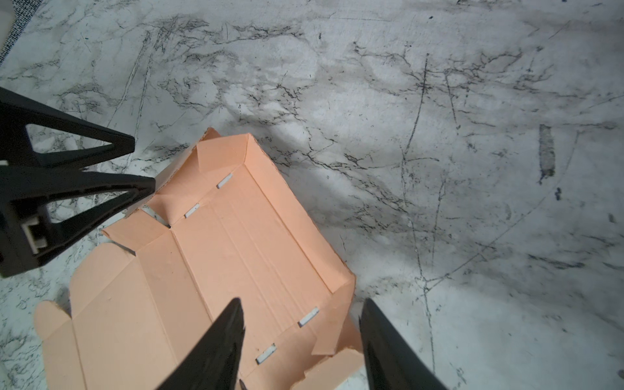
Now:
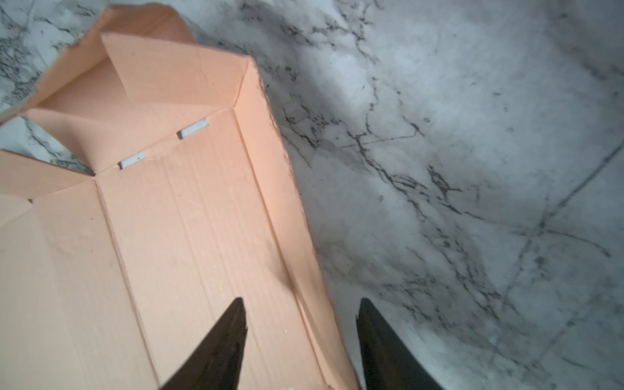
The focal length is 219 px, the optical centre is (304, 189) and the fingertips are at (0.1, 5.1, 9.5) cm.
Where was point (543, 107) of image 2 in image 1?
[381, 112]
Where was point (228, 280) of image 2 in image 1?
[259, 255]
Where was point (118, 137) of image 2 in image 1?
[184, 200]
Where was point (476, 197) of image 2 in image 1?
[370, 159]
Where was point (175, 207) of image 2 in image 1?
[221, 225]
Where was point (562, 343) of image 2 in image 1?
[441, 210]
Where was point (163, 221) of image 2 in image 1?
[216, 236]
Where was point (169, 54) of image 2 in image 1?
[216, 140]
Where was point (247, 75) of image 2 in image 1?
[249, 142]
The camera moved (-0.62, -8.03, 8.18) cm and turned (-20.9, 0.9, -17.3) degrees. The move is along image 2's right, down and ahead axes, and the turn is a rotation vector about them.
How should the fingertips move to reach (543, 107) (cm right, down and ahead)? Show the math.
Match in image 1: (381, 112)
Lens distortion: small
With the camera's turn undone = (381, 112) rotated by (20.9, -0.9, 17.3) degrees = (429, 41)
Disparity in x = 429 - 543 = -114 px
Pixels from centre = 429 - 304 = 125 px
Depth = (focal length * move right - pixels from centre * move ahead) / disparity = (219 * (-0.62) - 125 * 8.18) / (-114) = (-135.78 - 1022.5) / (-114) = -1158.28 / (-114) = 10.2 cm
Right of the camera: about 11.2 cm
Down from the camera: about -3.6 cm
From the fingertips = (right, down, depth) - fingertips = (11.2, -3.6, 10.2) - (0.1, 5.1, 9.5) = (11.1, -8.7, 0.7) cm
If I closed now, would that point be between the fingertips? no
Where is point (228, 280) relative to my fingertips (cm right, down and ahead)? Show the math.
Match in image 1: (259, 255)
Lens distortion: small
With the camera's turn undone = (259, 255) rotated by (20.9, -0.9, 17.3) degrees = (252, 158)
Disparity in y = 158 - 280 = -122 px
Pixels from centre = 158 - 189 = -31 px
Depth = (focal length * move down - pixels from centre * move ahead) / disparity = (219 * (-8.03) - (-31) * 8.18) / (-122) = (-1758.57 - (-253.58)) / (-122) = -1504.99 / (-122) = 12.3 cm
Right of the camera: about -4.3 cm
Down from the camera: about 4.8 cm
From the fingertips = (right, down, depth) - fingertips = (-4.3, 4.8, 12.3) - (0.1, 5.1, 9.5) = (-4.4, -0.3, 2.8) cm
If I closed now, would that point be between the fingertips? no
